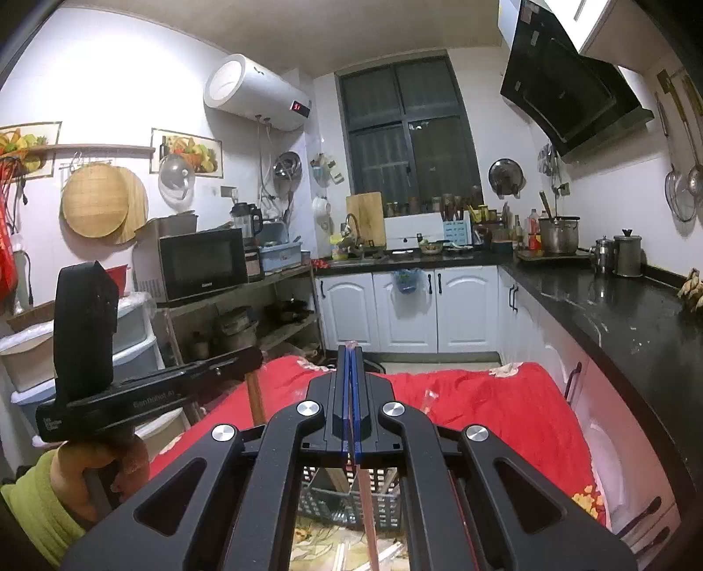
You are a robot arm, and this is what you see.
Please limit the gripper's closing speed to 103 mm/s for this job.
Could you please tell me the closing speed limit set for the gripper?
103 mm/s
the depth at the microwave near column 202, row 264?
~1.01 m
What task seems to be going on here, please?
Handling sticks or utensils at a basket
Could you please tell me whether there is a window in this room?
Yes, there is a dark-framed window on the far wall.
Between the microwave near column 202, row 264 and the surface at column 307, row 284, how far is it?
~0.99 m
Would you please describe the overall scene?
This is a home kitchen with white cabinets, dark countertops and a range hood on the right. Shelves and plastic bins stand along the left wall, and a table with a red cloth is in the foreground. A black gripper reaches in from the bottom, and a hand holds another black device on the left.
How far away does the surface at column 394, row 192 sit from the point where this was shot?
~2.30 m
